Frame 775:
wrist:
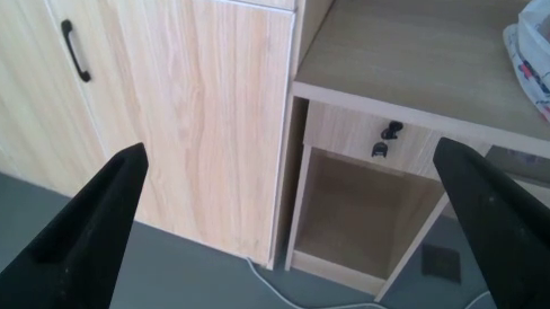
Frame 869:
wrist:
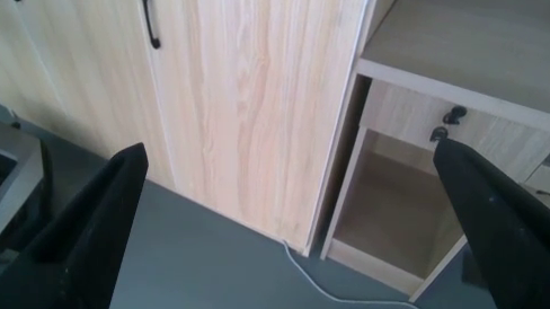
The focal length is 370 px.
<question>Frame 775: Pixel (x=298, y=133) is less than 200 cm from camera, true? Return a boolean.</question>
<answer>true</answer>
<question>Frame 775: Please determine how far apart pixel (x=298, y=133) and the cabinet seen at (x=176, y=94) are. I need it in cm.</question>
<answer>Estimated: 22.8 cm.</answer>
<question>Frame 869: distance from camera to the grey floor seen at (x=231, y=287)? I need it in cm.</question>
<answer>93.0 cm from the camera.</answer>
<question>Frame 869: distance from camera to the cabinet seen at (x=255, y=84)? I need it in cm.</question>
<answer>It's 67.4 cm away.</answer>
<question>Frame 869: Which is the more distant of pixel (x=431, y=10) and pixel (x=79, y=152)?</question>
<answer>I think pixel (x=79, y=152).</answer>
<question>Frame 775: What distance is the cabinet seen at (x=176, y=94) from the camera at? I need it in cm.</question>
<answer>63.0 cm or so.</answer>
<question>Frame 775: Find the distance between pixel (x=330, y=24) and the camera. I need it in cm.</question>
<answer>Approximately 66.2 cm.</answer>
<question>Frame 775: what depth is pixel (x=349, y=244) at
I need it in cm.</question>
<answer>Its depth is about 96.3 cm.</answer>
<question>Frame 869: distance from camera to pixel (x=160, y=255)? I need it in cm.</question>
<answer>About 96.3 cm.</answer>
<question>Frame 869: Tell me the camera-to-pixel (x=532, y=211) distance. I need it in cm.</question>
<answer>Looks like 9.4 cm.</answer>
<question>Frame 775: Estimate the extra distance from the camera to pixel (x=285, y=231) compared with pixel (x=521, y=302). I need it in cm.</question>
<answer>About 84.9 cm.</answer>
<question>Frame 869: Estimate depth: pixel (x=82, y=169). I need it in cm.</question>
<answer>Depth: 111.6 cm.</answer>
